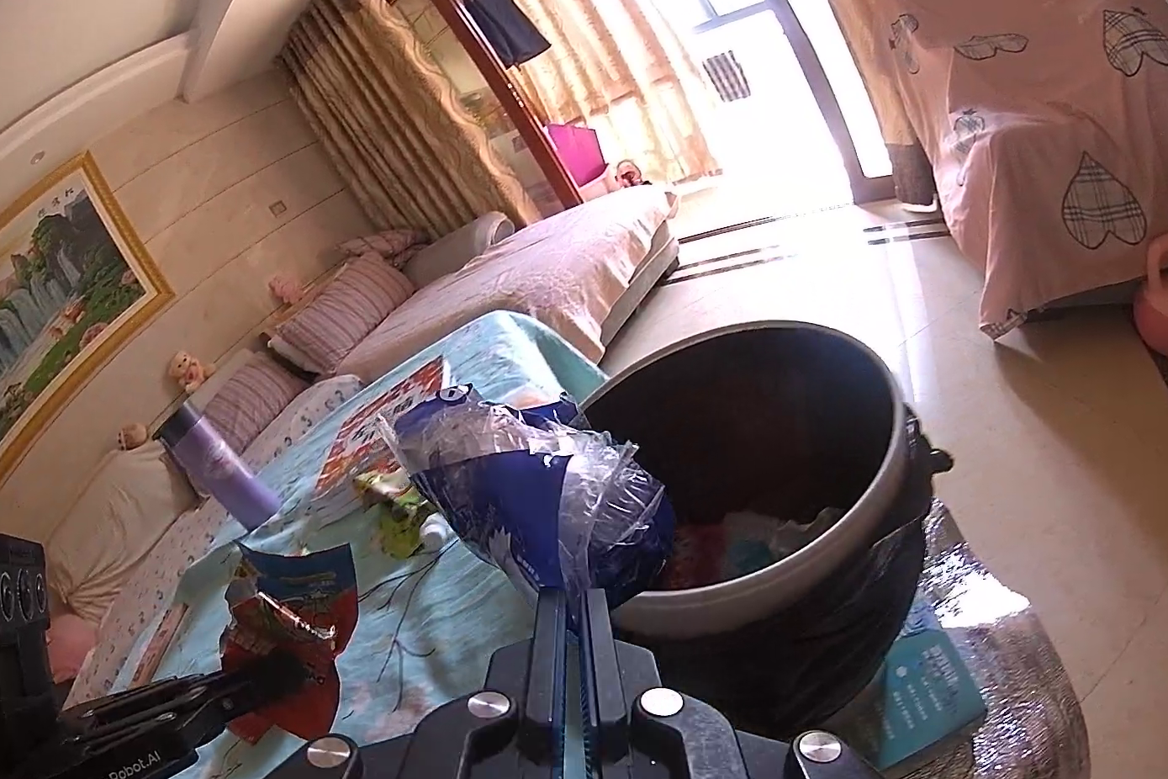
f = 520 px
1. If a radar at the camera scanned the scene, which of the blue plastic wrapper @ (546, 500) or the purple tumbler @ (200, 450) would give the longer echo delay?
the purple tumbler
2. If a photographer sorted just the blue plastic wrapper @ (546, 500) and the purple tumbler @ (200, 450) into near and far layers, would the purple tumbler @ (200, 450) go in the foreground or the background?
the background
3. Suppose this photo were printed on window glass so it reads correctly from indoors. Seen from outdoors, is the purple tumbler @ (200, 450) to the left or right of the blue plastic wrapper @ (546, 500)?
right
4. If you subtract the horizontal image position of the purple tumbler @ (200, 450) from that of the blue plastic wrapper @ (546, 500), measured from the left edge, is the result positive?
yes
